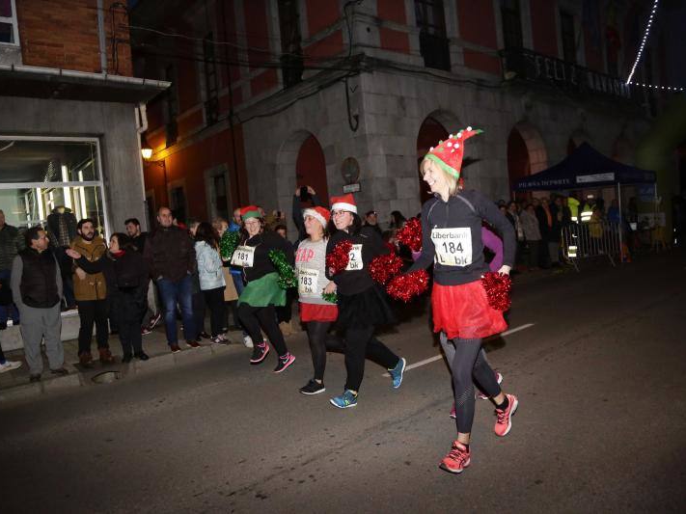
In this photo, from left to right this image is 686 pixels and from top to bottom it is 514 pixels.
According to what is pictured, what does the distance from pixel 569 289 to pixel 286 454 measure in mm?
8748

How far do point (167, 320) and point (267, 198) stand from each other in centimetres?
999

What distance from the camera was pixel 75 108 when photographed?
34.5 feet

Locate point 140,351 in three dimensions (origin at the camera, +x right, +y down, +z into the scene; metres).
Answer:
(-2.92, 1.36, 7.62)

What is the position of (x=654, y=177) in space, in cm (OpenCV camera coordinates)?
(927, -236, 1626)

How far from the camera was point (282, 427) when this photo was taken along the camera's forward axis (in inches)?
181

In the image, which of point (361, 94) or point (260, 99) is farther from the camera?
point (260, 99)

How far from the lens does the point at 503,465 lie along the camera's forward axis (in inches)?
143

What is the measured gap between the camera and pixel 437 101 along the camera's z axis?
15.8 metres

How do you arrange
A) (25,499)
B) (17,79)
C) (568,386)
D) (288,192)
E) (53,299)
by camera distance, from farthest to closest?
(288,192) → (17,79) → (53,299) → (568,386) → (25,499)

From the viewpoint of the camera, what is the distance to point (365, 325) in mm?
4837

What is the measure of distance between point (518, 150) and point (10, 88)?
16.9 m

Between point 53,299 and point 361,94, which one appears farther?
point 361,94

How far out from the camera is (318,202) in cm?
627

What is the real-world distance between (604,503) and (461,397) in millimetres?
1004

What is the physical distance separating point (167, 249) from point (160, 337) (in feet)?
6.79

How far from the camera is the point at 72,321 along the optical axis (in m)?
9.70

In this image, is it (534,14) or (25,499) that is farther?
(534,14)

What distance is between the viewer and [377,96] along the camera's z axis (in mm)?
14146

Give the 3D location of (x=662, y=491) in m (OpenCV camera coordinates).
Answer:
(1.85, 1.36, 3.17)

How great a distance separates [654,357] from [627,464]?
2.80 meters

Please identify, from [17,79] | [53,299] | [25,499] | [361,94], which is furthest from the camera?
[361,94]

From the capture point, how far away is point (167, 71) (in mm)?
22833
